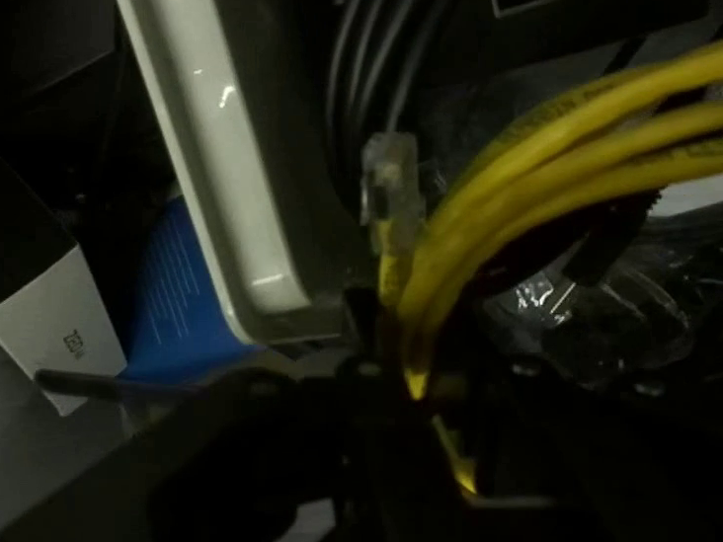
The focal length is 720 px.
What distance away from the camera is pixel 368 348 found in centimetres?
13.9

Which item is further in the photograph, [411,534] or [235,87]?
[235,87]

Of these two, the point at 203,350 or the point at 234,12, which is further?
the point at 203,350

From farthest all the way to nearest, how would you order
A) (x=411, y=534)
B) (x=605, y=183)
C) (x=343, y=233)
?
(x=343, y=233), (x=605, y=183), (x=411, y=534)

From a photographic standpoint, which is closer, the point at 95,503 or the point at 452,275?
the point at 95,503

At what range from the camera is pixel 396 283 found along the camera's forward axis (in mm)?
153

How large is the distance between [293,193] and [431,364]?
0.06 m

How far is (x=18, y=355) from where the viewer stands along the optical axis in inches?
11.26

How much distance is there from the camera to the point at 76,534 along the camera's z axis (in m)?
0.08

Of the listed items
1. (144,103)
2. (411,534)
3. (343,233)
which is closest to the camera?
(411,534)

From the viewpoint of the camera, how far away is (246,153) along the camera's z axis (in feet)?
0.57

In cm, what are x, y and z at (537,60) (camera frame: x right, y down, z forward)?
(4.2, -5.1, 18.6)

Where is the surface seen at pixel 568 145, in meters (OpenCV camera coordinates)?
(0.037, -0.023, 0.140)

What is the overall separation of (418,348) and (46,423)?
0.34 m

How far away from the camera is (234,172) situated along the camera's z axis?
0.18m

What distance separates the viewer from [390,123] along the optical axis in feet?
0.57

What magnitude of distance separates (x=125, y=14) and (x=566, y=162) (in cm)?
10.1

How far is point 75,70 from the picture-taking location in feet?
0.86

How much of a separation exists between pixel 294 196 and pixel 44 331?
0.16 metres

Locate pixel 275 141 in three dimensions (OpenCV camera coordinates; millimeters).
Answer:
(-22, -33, 185)

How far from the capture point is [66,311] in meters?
0.30

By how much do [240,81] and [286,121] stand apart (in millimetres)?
26

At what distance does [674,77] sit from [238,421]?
95 mm
